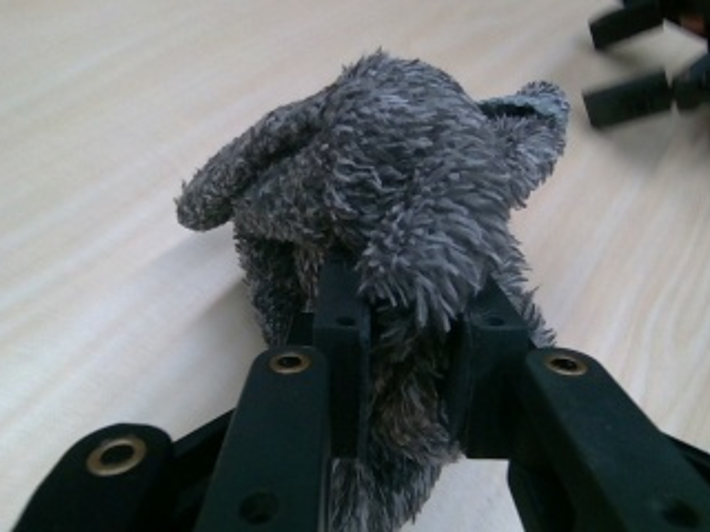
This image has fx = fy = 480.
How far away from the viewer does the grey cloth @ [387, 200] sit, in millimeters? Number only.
97
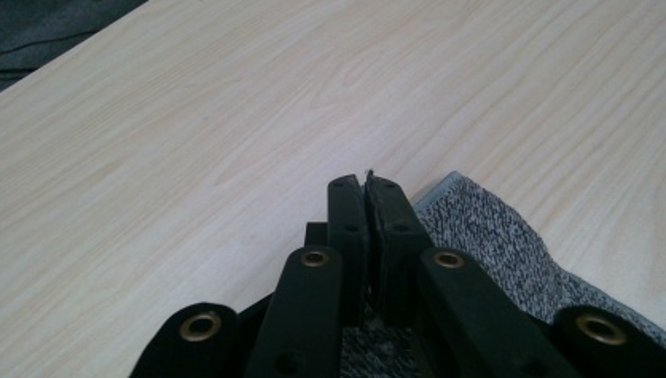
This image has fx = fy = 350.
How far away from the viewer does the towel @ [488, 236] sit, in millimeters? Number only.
159
